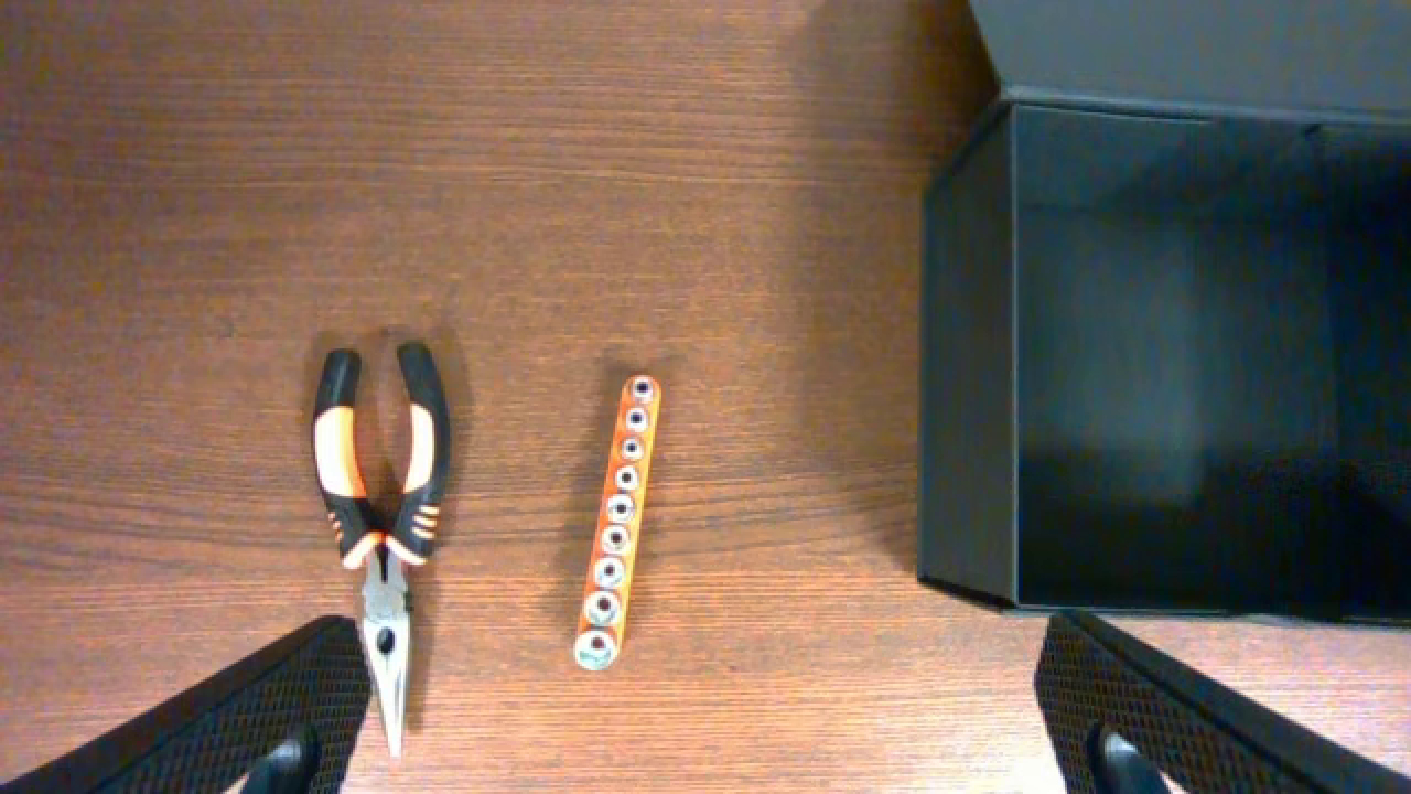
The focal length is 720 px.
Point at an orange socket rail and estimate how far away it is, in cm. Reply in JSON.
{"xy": [633, 431], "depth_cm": 29.8}
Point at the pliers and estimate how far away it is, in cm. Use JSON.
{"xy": [375, 548], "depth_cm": 28.9}
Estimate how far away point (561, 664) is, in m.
0.301
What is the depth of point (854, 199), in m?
0.335
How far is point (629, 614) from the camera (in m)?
0.305
